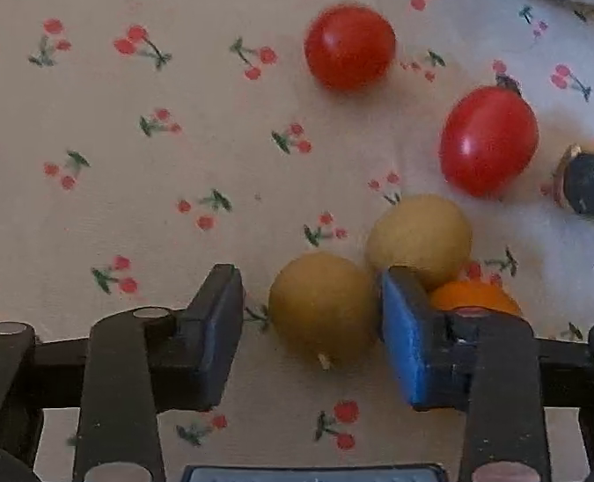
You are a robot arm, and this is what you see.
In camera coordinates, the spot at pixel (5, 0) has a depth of 193 mm.
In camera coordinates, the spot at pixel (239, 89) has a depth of 203 mm.
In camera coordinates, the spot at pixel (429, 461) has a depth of 175 mm.
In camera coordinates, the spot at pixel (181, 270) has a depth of 179 mm.
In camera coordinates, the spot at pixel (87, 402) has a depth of 80 mm.
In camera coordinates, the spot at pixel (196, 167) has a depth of 191 mm.
